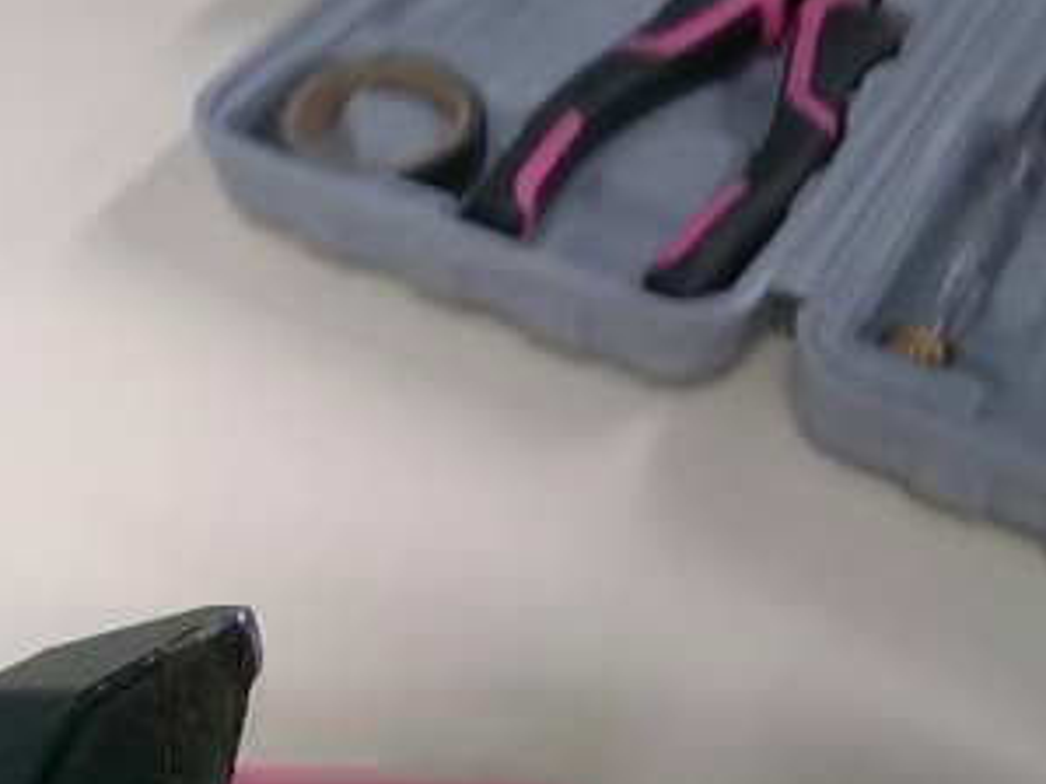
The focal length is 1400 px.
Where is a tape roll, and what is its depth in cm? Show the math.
Location: (316, 103)
Endpoints: (293, 92), (484, 136)
Span in the image = sqrt((484 - 293)**2 + (136 - 92)**2) = 196 px
Actual span ~ 4.1 cm
Depth = focal length * actual span / span in the image = 1400 * 4.1 / 196 = 29.3 cm
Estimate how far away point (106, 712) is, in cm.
7.6
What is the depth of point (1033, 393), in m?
0.245
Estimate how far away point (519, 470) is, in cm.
24.0
